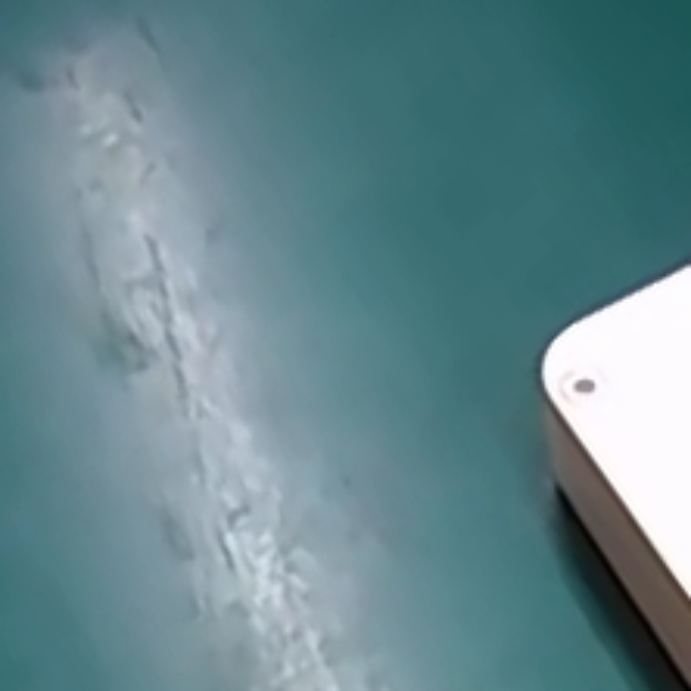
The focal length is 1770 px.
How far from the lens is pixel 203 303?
47.2cm

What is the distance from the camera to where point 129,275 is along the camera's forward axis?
1.558 feet

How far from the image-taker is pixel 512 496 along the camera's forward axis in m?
0.43

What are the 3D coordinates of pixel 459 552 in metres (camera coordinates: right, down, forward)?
(0.027, 0.049, 0.429)

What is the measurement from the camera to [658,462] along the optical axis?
1.268ft

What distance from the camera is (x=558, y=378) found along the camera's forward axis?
401 mm

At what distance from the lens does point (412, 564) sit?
16.84 inches

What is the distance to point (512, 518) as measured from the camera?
1.416 ft

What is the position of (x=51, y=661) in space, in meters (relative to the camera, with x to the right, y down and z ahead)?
(-0.069, 0.074, 0.412)

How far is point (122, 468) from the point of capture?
1.446 ft

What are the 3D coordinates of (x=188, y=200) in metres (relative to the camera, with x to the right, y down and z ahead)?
(-0.044, -0.041, 0.496)

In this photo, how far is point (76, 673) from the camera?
0.41m
